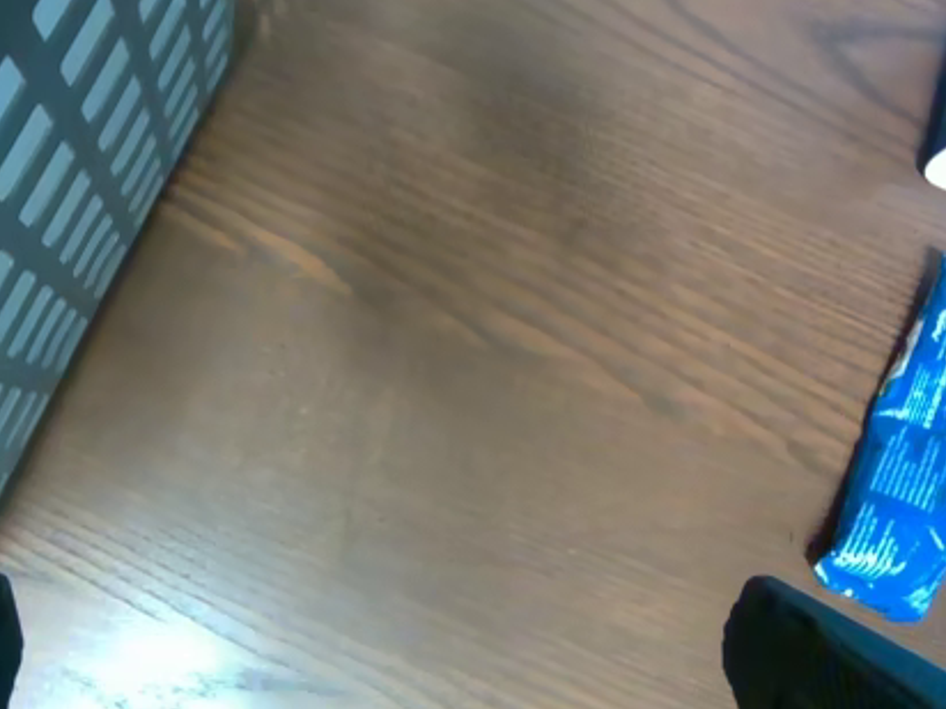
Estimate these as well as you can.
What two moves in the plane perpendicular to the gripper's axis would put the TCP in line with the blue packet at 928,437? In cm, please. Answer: Aligning the claw with the blue packet at 928,437 in the gripper's frame takes 28.5 centimeters right and 13.1 centimeters down.
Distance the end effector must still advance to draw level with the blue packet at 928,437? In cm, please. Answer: Around 24.8 centimeters to go.
